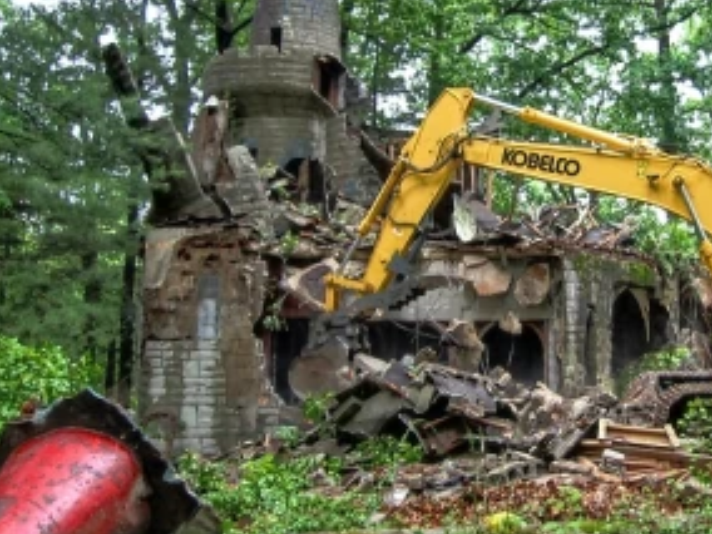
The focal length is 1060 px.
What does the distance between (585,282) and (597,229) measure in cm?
152

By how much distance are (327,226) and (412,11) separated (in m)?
10.3

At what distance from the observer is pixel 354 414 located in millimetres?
11151

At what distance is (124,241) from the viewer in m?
15.9

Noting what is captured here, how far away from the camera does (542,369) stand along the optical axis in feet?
58.5

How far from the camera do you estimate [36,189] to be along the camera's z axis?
14487mm

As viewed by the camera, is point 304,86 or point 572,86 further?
point 572,86

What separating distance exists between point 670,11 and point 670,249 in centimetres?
1139

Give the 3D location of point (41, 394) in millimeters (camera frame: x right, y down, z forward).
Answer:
(-2791, 1145, 10117)

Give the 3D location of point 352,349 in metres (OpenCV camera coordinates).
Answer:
(-0.01, 1.18, 15.39)

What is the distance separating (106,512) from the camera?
20.5ft

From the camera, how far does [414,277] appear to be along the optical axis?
16.2 meters

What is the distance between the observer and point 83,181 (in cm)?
1455

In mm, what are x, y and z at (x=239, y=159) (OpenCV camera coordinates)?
(-1901, -1831, 18263)

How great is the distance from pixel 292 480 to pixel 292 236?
721cm

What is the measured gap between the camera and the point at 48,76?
1560cm

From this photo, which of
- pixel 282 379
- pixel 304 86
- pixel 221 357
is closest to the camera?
pixel 221 357

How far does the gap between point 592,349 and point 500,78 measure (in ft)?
42.5

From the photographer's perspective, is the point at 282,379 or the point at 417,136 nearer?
the point at 417,136

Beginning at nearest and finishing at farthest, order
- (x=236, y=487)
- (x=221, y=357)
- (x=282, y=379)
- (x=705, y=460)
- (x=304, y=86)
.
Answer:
(x=705, y=460), (x=236, y=487), (x=221, y=357), (x=282, y=379), (x=304, y=86)

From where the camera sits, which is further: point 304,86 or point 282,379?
point 304,86

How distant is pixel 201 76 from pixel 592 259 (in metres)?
10.2

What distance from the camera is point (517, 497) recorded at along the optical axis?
8.03 meters
